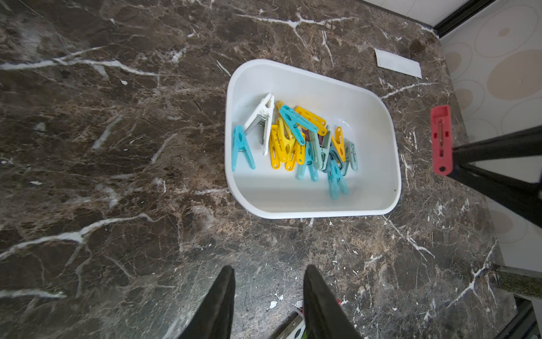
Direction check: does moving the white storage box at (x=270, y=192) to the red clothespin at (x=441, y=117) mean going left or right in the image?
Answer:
right
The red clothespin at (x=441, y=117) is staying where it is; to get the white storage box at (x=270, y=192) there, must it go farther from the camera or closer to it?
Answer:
closer
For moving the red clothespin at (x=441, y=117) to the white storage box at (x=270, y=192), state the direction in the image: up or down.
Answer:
down
